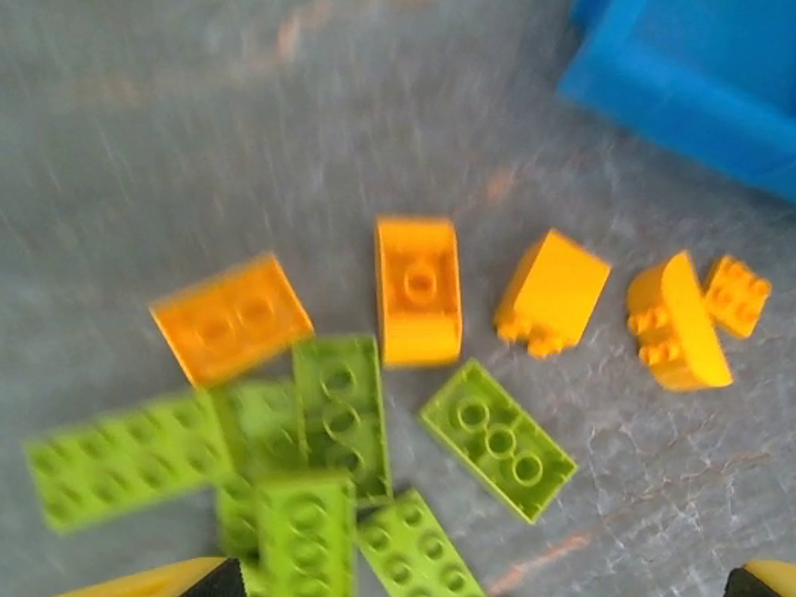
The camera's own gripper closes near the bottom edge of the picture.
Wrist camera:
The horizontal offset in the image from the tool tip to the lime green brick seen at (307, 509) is 6.4 cm to the left.
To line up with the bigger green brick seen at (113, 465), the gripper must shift left.
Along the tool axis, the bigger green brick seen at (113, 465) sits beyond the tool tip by 9.5 cm.
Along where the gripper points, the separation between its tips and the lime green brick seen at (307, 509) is 10.1 cm.
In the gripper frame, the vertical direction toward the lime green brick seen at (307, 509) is down.
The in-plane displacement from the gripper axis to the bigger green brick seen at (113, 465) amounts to 12.5 cm to the left and 4.5 cm down.
